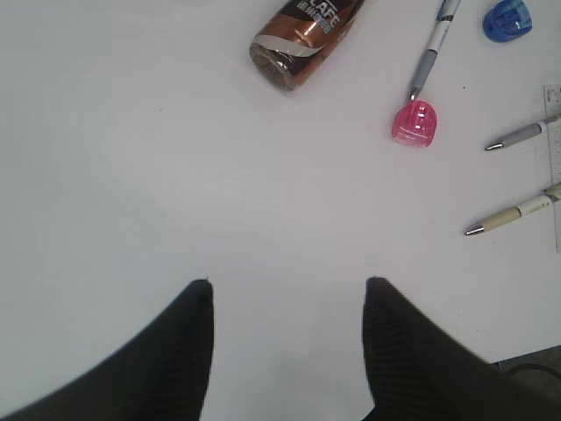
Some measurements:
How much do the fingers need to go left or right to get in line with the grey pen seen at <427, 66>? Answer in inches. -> Roughly 5.3 inches right.
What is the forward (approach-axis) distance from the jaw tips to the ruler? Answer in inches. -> Estimated 13.2 inches.
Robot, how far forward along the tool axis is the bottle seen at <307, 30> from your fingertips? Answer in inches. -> I'd say 11.1 inches.
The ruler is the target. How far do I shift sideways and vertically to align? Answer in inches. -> 10.3 inches right and 0.6 inches up should do it.
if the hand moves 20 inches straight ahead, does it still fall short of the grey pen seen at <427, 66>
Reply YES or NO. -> NO.
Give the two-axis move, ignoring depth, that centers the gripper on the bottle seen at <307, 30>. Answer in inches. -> 0.7 inches right and 2.8 inches up, roughly.
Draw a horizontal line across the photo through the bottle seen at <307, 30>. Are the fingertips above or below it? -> In the photo, the fingertips are below the bottle seen at <307, 30>.
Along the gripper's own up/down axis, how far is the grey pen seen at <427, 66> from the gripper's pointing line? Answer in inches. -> I'd say 1.6 inches up.
